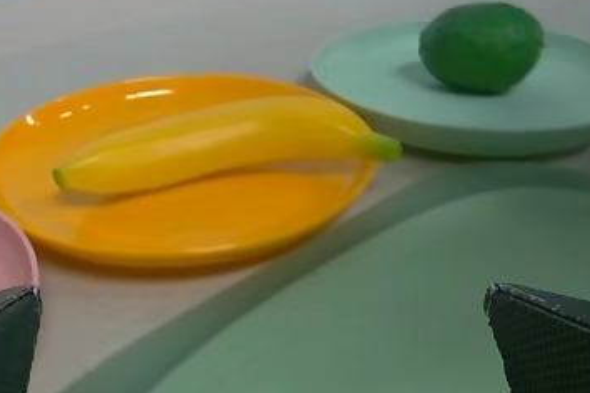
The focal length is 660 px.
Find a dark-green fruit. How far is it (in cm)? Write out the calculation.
Location: (480, 49)
Edge pixels: (420, 49), (542, 49)
Apparent span = 542 - 420 = 122 px
Real span ~ 6.8 cm
Depth = focal length * real span / apparent span = 660 * 6.8 / 122 = 36.8 cm
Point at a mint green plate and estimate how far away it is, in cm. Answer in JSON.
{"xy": [580, 90], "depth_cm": 40.5}
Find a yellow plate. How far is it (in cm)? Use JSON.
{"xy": [240, 215], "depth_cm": 30.5}
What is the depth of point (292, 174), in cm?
33.8
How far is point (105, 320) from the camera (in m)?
0.254
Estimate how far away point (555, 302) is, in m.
0.088
